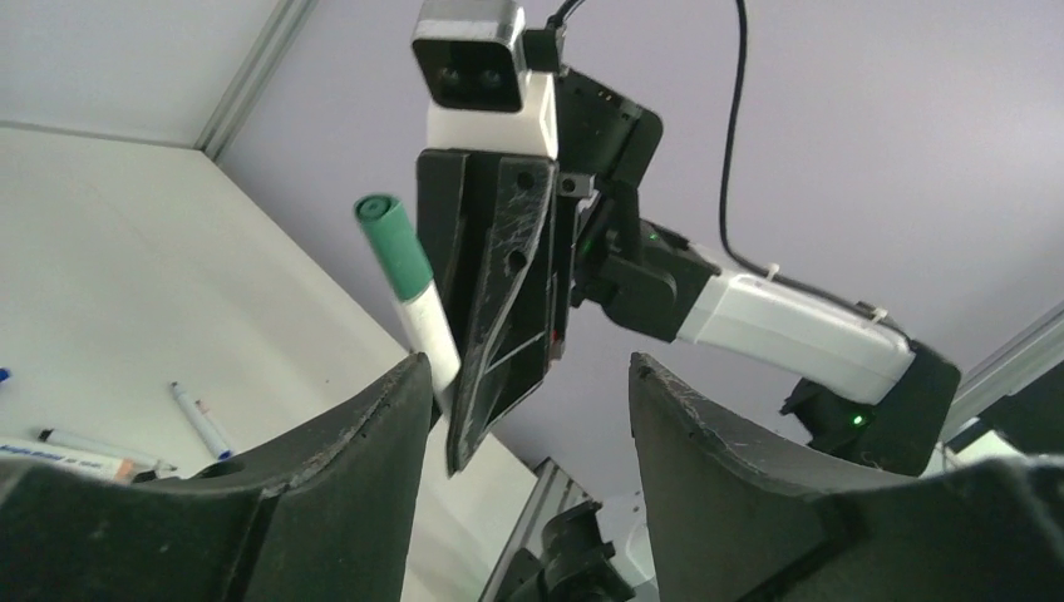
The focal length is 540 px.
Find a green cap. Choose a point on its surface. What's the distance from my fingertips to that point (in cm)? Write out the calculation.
Where the fingertips would meet: pixel (529, 367), depth ≈ 14.9 cm
Green cap: pixel (382, 218), depth ≈ 13.0 cm
Forward = object depth − fingertip depth = 13.0 − 14.9 = -1.9 cm
Right of the fingertips ≈ -3.5 cm
Down from the fingertips ≈ -3.8 cm
Straight-line distance = √(forward² + right² + down²) = √((-1.9)² + (-3.5)² + (-3.8)²) = 5.5 cm
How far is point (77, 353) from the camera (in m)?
0.434
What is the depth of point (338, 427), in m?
0.094
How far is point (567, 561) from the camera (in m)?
0.461
